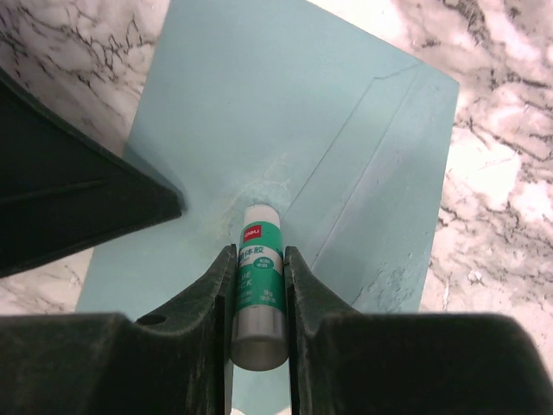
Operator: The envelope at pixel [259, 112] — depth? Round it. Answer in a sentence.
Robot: The depth of the envelope at pixel [259, 112] is 16 cm.
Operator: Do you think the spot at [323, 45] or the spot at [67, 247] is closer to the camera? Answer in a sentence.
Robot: Measured from the camera, the closer of the spot at [323, 45] and the spot at [67, 247] is the spot at [67, 247].
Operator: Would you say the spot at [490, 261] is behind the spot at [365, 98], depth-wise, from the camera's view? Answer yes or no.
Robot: yes
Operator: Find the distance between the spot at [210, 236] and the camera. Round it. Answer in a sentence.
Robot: Seen from the camera, the spot at [210, 236] lies at a depth of 18 cm.
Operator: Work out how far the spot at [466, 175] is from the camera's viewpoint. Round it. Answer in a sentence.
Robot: Measured from the camera, the spot at [466, 175] is 17 cm away.
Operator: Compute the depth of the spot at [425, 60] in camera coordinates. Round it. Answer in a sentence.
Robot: Seen from the camera, the spot at [425, 60] lies at a depth of 15 cm.
